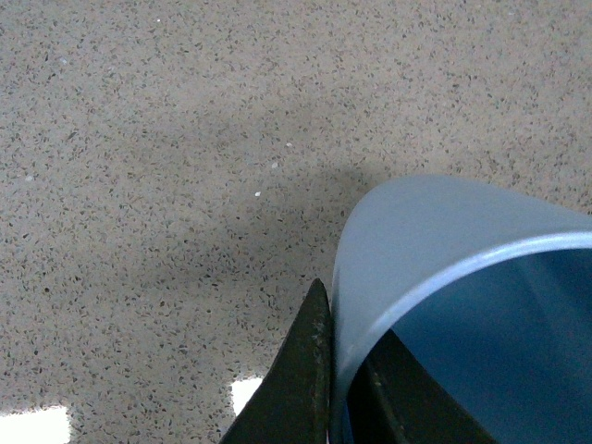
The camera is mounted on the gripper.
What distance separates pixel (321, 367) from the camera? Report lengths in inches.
It's 2.7 in away.
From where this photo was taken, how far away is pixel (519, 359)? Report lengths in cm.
It's about 12.5 cm away.
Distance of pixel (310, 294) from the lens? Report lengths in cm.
9.1 cm from the camera.
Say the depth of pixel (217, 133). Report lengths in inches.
The depth is 8.9 in.
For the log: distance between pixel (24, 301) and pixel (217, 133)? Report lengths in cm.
Just about 14.6 cm.
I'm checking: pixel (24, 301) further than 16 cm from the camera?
Yes
